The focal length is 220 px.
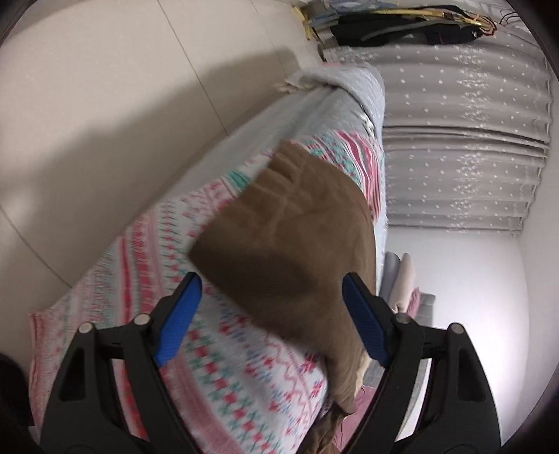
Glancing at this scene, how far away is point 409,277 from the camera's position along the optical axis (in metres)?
1.421

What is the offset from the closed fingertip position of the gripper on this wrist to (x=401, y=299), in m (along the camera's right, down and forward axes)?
(0.955, 0.547, 1.150)

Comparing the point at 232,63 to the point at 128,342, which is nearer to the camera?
the point at 128,342

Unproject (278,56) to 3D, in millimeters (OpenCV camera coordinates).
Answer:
(35, -770, 801)

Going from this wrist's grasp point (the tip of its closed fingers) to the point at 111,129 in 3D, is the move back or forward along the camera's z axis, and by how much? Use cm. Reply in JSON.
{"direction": "forward", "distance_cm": 17.3}

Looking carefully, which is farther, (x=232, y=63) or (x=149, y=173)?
(x=232, y=63)

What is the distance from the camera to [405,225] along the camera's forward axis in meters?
2.290

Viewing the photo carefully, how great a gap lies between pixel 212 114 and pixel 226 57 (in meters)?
0.241

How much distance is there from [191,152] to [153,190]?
139 millimetres

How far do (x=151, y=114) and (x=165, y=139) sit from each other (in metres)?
0.069

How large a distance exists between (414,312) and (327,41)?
231.0 cm

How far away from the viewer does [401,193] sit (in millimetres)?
2028

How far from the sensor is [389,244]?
235.2 centimetres

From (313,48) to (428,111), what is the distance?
109.1 cm

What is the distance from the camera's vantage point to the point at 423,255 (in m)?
2.094

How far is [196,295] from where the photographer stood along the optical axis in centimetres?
10.9

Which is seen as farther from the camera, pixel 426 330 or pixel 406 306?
pixel 406 306

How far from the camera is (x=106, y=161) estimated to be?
1.000 feet

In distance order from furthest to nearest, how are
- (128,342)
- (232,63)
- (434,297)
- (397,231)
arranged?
(397,231) → (434,297) → (232,63) → (128,342)

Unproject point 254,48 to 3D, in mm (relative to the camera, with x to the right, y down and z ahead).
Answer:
(-66, -680, 649)

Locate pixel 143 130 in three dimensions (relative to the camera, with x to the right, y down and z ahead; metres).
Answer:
(-0.269, -0.186, 0.364)

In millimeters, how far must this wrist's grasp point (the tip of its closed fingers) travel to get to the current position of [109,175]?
374

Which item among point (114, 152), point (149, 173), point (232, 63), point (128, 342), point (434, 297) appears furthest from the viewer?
point (434, 297)

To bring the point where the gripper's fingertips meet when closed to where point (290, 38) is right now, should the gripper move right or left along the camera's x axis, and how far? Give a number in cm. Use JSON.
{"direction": "right", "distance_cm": 11.0}

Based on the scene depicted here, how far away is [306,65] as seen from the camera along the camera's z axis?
3.505 feet

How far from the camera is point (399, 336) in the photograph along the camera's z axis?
0.062 metres

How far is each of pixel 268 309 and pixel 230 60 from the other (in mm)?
738
